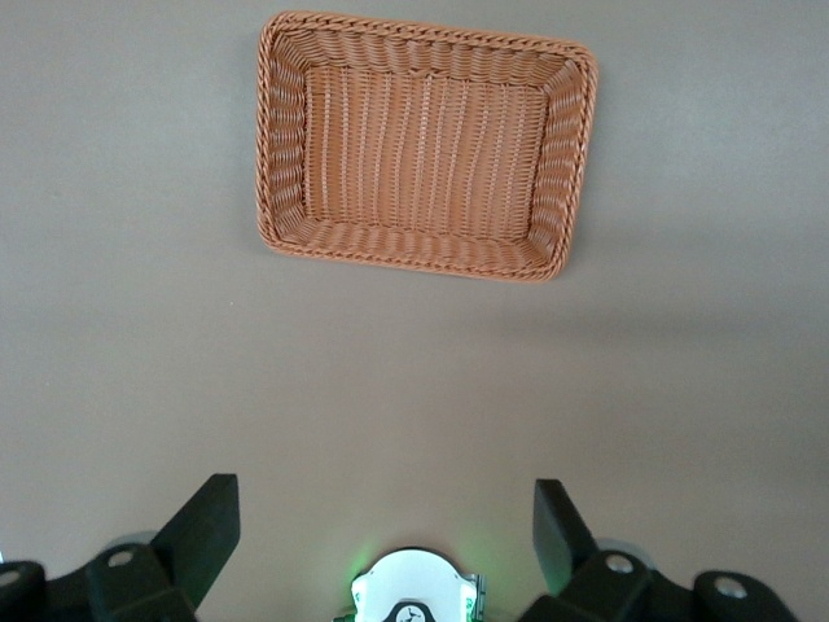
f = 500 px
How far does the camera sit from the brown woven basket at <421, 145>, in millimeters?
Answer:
about 581 mm
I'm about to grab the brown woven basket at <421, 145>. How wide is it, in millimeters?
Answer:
about 245 mm
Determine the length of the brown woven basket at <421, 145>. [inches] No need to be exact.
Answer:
about 14 in
